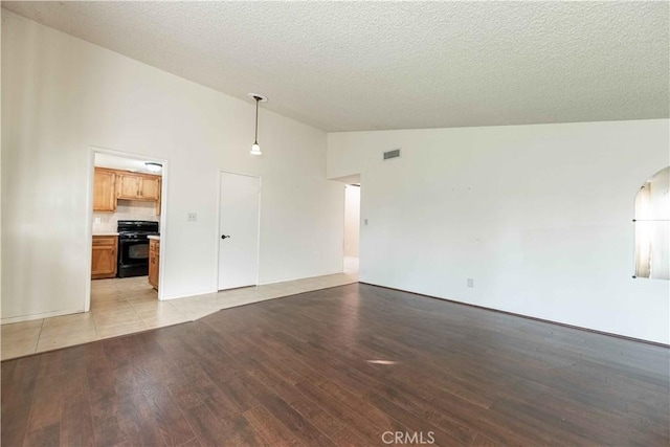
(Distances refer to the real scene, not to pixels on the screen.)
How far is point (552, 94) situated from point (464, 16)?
5.41 feet

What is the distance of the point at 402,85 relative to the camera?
3.33m

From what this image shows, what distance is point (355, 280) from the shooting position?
20.1ft

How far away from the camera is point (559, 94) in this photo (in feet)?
9.65

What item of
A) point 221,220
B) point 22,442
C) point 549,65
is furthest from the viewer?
point 221,220

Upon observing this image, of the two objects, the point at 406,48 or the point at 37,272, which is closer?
the point at 406,48

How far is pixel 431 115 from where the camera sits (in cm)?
420

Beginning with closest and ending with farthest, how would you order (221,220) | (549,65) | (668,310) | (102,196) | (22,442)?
(22,442) → (549,65) → (668,310) → (221,220) → (102,196)

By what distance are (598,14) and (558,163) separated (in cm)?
228

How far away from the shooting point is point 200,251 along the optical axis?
4.49 metres

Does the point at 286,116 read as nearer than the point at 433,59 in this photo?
No

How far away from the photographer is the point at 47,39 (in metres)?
3.20

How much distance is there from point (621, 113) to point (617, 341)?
2.62m

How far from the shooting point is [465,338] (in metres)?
3.06

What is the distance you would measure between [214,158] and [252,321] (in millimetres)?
2812

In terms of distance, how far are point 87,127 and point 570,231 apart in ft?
21.0

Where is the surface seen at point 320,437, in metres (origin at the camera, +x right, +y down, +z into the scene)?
(-0.08, 1.25, 1.59)

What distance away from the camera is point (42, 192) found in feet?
10.5

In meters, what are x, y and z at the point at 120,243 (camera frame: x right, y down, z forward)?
(-4.44, 0.41, 5.65)

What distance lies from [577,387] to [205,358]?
10.2ft

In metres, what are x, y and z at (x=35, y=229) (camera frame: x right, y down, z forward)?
(-3.50, 0.07, 3.18)

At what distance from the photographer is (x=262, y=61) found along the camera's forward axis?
328 centimetres

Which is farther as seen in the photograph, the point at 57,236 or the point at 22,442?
the point at 57,236
